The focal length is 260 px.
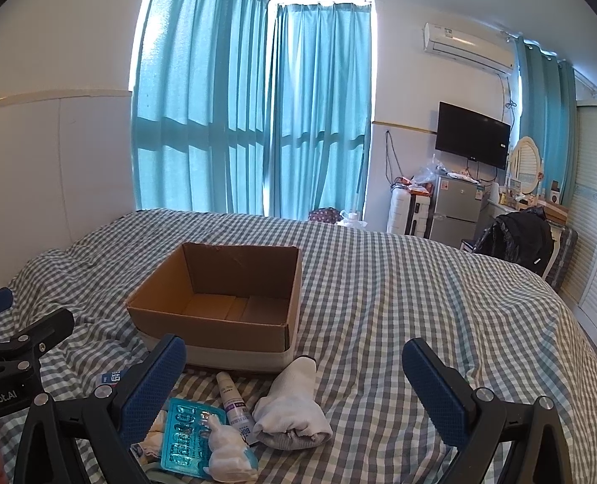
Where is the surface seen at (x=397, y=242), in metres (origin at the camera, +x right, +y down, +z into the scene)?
(0.257, -0.003, 0.646)

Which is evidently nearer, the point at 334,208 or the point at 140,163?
the point at 140,163

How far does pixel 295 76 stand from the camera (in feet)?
6.875

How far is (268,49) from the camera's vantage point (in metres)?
1.911

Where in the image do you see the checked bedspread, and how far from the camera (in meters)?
(422, 283), 0.488 meters

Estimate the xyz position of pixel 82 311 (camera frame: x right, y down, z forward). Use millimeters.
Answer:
(-454, 134, 393)

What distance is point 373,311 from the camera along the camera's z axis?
42.2 centimetres

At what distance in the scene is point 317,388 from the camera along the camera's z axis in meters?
0.294

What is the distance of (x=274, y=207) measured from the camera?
254.0 cm

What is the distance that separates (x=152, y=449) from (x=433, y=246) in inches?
28.66

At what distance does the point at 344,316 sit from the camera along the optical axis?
422mm

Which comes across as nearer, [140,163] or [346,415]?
[346,415]

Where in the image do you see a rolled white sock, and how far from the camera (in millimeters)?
(295, 409), 214 millimeters

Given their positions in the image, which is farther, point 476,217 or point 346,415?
point 476,217

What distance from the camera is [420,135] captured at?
1.933 m

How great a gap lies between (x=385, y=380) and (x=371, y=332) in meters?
0.099

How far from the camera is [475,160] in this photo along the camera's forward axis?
1806mm

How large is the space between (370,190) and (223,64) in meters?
1.584

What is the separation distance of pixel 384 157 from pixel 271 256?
6.557ft
